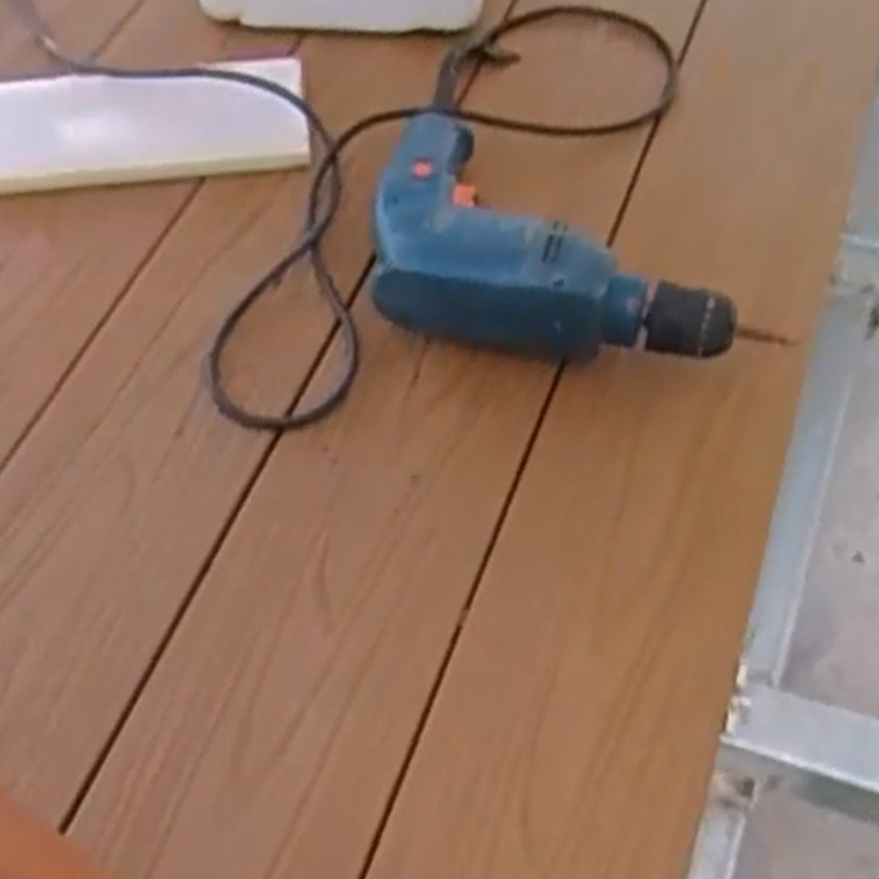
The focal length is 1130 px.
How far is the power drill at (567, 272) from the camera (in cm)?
70.5
